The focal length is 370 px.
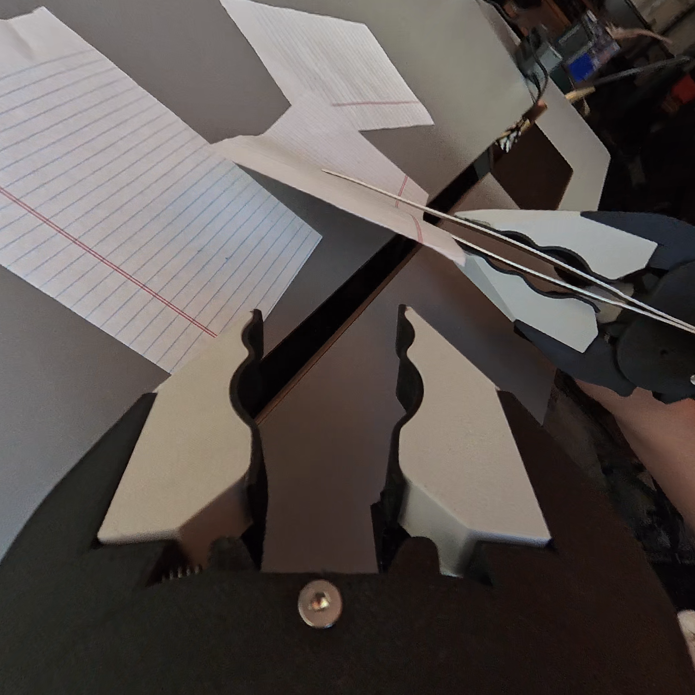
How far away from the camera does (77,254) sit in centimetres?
15.0

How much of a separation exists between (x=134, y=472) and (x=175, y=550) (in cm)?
1.9

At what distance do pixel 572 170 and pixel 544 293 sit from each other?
489 millimetres

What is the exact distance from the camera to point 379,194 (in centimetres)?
26.6

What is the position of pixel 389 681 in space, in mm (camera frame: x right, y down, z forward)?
(5, 39, 44)

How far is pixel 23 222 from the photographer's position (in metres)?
0.144

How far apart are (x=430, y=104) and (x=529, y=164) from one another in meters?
0.173

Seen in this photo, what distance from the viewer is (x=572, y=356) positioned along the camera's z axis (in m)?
0.219

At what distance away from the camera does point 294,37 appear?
303 millimetres

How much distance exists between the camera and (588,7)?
3582 millimetres

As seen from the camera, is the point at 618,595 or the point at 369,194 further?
the point at 369,194

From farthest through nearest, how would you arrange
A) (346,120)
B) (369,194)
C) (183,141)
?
(346,120)
(369,194)
(183,141)

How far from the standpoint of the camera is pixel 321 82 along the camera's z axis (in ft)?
0.981

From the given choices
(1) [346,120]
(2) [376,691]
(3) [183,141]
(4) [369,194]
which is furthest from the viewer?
(1) [346,120]

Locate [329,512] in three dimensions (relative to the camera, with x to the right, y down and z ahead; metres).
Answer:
(-0.009, 0.075, 0.171)

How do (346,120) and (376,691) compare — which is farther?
(346,120)

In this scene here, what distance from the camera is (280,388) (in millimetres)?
182

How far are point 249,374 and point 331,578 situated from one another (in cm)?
6.0

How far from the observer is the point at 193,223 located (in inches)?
7.36

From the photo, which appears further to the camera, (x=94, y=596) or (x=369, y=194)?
(x=369, y=194)

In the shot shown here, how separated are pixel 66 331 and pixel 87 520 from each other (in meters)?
0.105

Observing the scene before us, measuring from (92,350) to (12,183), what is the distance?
0.079m

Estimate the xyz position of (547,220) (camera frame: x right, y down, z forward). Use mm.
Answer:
(108, -70, 207)
